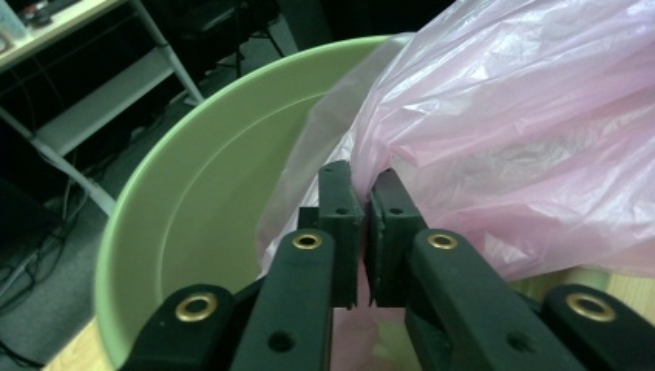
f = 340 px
[request] What distance is the bag at (526, 139) from the camera at?
[reply] The bag at (526, 139) sits about 10.1 centimeters away.
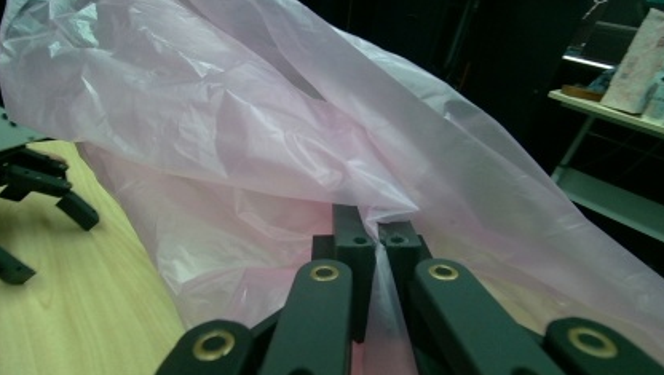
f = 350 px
[request] What distance is the shelf at (608, 114) from the camera at?
[reply] The shelf at (608, 114) sits about 118.3 centimeters away.
